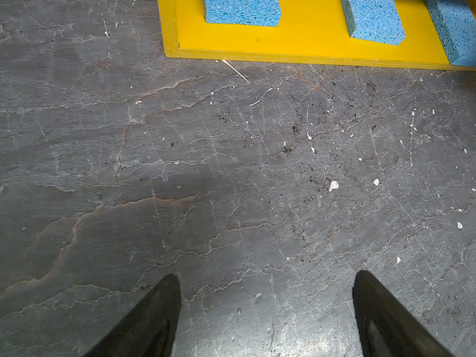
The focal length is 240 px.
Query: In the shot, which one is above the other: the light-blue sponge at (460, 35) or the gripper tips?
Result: the light-blue sponge at (460, 35)
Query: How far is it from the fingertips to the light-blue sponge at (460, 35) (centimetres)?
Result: 42.3
